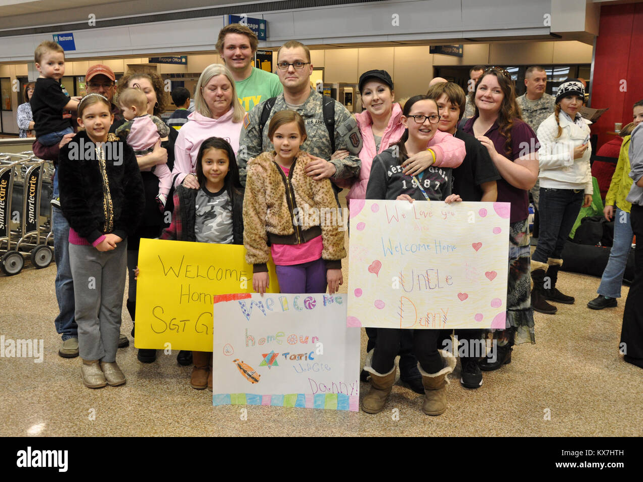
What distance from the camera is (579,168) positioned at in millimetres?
4712

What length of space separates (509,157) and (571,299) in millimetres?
2398

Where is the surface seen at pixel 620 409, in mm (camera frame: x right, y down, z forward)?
(1616, 912, 3084)

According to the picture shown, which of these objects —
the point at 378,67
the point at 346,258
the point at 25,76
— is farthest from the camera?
the point at 25,76

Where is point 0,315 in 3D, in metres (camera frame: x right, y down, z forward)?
(-2.50, 0.58, 4.43)

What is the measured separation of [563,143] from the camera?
16.0 feet

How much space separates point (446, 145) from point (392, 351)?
106 centimetres

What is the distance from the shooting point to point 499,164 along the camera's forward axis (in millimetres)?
2983

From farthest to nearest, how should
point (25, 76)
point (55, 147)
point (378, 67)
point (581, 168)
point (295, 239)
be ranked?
1. point (25, 76)
2. point (378, 67)
3. point (581, 168)
4. point (55, 147)
5. point (295, 239)

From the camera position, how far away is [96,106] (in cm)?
304

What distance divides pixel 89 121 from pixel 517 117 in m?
2.31

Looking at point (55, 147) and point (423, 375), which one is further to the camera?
point (55, 147)

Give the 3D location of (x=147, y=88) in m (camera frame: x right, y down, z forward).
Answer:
(-1.11, -0.98, 3.64)

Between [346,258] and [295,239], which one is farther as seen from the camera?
[346,258]

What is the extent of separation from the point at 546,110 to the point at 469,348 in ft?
11.3

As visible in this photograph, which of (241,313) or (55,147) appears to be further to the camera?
(55,147)

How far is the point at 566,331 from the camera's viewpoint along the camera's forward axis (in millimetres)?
4317

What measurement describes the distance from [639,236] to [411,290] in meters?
1.76

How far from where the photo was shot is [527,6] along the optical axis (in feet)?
26.2

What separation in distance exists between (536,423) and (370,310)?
3.49 feet

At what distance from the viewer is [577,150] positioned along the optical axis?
478 cm

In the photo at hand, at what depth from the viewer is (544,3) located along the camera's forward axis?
7.87 m

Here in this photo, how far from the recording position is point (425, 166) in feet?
8.77
